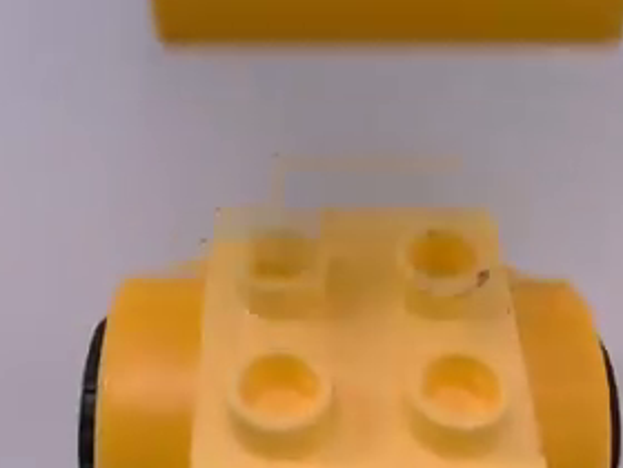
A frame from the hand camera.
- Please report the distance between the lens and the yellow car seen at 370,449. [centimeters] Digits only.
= 7.6
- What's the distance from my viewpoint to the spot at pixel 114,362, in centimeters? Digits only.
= 9.3
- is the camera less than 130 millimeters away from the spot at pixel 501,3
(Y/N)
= Y.
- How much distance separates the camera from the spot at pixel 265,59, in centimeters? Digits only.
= 19.2
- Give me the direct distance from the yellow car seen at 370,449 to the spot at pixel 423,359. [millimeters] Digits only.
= 10
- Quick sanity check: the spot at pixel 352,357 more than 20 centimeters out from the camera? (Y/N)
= N.
